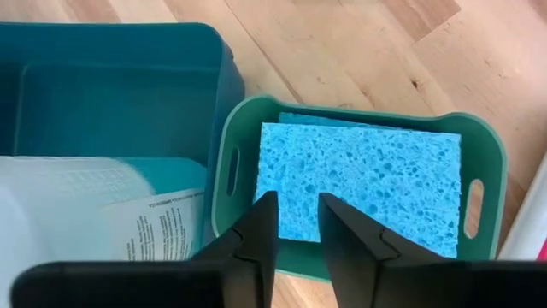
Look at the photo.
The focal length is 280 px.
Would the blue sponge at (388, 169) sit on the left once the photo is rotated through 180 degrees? yes
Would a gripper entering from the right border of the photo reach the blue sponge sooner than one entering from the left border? yes
